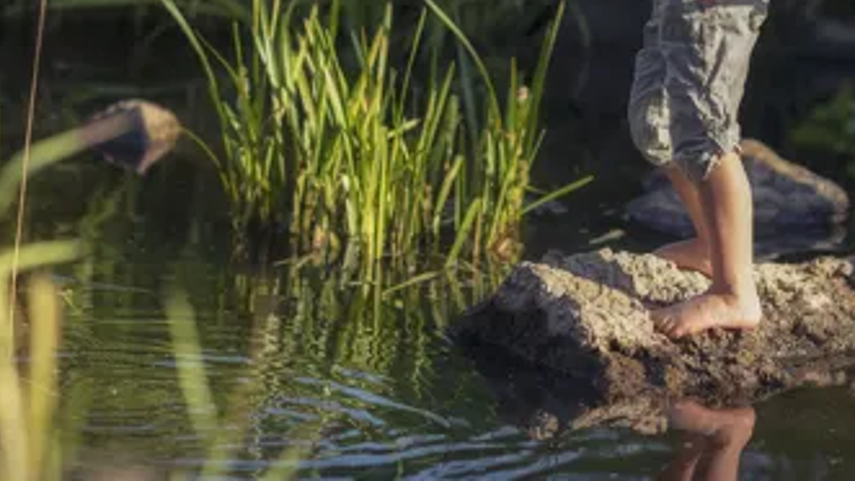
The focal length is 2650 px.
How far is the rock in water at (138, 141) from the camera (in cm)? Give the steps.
Edge pixels: (104, 158), (165, 107)
True span: about 22.4 cm
Apparent span = sqrt((165 - 104)^2 + (158 - 107)^2) = 80 px
Distance = focal length * true span / apparent span = 2650 * 22.4 / 80 = 742.0 cm
